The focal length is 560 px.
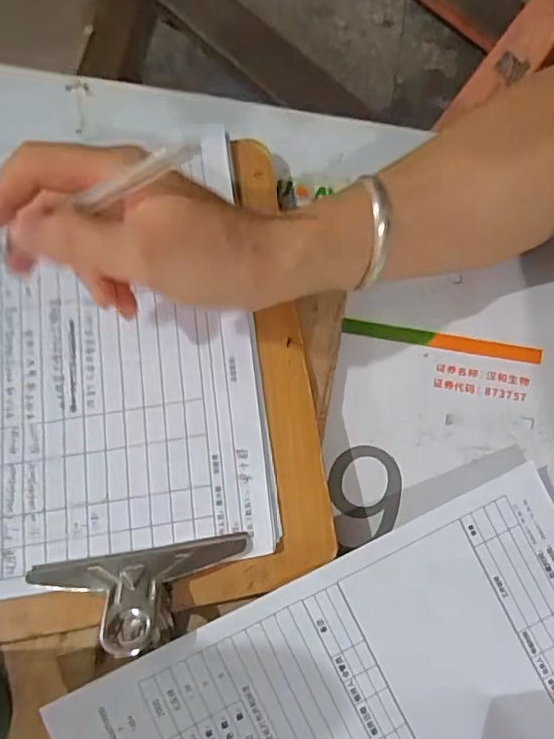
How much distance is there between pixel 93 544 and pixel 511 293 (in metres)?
0.30

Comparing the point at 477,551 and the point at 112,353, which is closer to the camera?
the point at 477,551

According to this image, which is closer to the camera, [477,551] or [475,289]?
[477,551]

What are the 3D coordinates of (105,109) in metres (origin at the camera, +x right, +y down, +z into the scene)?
(-0.113, -0.167, 0.487)

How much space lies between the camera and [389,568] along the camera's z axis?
285 mm

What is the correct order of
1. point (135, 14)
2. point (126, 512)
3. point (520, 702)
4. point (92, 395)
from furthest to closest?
1. point (135, 14)
2. point (92, 395)
3. point (126, 512)
4. point (520, 702)

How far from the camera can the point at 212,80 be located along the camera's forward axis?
2061 millimetres

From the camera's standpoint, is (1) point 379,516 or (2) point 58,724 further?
(1) point 379,516

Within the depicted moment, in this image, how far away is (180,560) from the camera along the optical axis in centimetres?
29.6

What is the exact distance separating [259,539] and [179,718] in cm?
10.0

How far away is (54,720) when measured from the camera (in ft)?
0.85

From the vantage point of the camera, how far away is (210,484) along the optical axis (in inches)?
12.61

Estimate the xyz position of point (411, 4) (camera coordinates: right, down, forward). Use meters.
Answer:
(0.421, -0.977, 1.869)

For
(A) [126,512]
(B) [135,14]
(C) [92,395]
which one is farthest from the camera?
(B) [135,14]

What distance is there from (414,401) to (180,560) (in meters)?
0.17

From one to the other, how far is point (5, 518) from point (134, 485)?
7.3cm

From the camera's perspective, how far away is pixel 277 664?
270mm

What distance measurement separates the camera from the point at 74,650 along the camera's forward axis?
29.6 centimetres

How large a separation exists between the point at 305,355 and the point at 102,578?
0.17 meters

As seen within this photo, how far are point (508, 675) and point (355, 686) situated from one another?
0.09 m

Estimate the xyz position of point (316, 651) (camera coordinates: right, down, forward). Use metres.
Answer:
(0.021, 0.154, 0.271)

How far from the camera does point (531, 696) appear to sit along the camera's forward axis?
0.25 m

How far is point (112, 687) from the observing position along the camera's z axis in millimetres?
268
